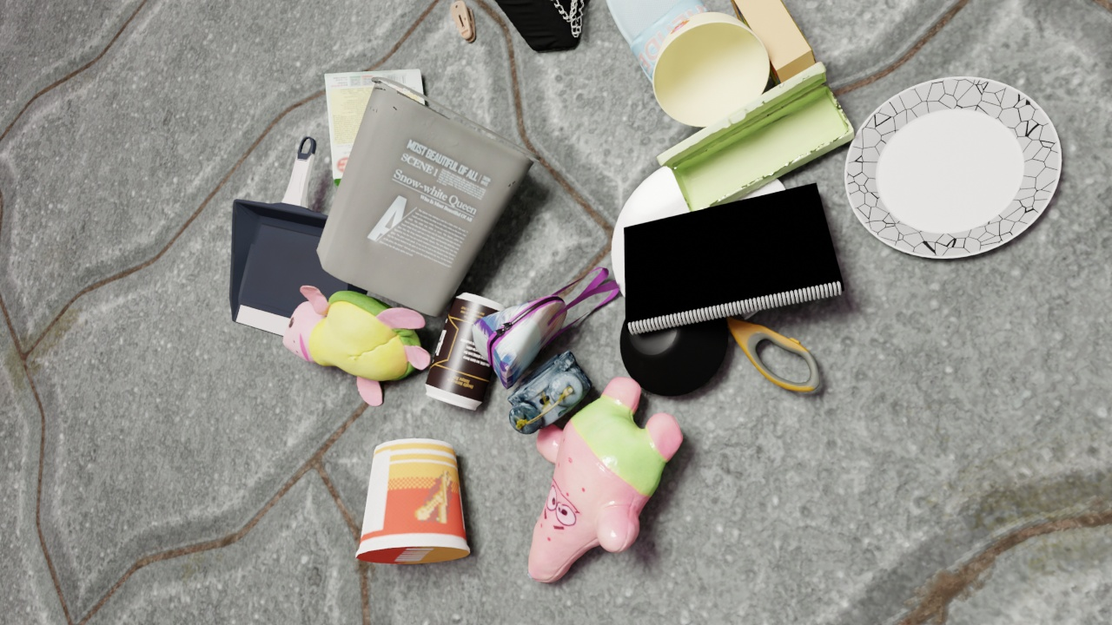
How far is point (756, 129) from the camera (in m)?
0.798
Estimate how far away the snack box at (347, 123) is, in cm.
108.9
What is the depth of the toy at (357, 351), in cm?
99.6
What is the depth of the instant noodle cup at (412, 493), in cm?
91.4
